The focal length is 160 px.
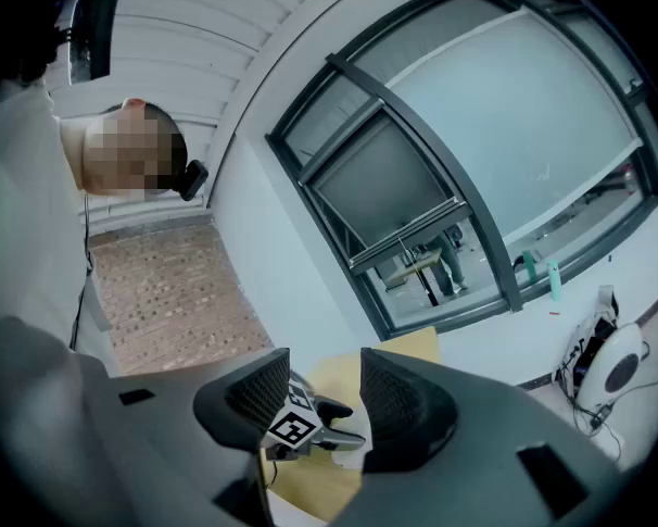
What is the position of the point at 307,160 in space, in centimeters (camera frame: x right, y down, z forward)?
(-19.6, -98.1, 141.1)

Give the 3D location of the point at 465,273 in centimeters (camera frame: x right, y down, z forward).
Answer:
(160.1, 10.6, 162.0)

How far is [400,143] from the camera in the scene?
0.937 metres

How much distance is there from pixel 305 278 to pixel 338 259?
0.285 m

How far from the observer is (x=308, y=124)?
4.195ft

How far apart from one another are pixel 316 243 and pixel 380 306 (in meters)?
0.726

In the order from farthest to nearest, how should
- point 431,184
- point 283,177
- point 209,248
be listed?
point 209,248, point 283,177, point 431,184

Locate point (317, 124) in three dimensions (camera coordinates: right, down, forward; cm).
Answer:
(-9.6, -126.7, 124.2)

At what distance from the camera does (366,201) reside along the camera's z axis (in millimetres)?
1243

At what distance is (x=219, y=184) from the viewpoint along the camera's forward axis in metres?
1.535

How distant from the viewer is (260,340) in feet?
5.257

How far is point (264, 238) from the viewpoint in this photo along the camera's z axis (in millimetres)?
1261

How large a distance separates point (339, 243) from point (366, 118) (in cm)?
87.9

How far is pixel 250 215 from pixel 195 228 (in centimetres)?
90.3

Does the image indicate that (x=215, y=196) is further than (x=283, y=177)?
Yes

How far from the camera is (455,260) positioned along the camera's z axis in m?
1.665

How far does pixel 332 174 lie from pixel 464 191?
0.933 metres

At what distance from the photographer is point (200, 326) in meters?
1.248

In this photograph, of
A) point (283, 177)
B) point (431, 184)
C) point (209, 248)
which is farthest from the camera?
point (209, 248)

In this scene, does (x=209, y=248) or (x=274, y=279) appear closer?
(x=274, y=279)

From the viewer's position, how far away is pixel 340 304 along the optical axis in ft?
3.389

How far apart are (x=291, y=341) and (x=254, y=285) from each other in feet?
2.173

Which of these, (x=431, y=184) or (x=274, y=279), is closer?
(x=431, y=184)
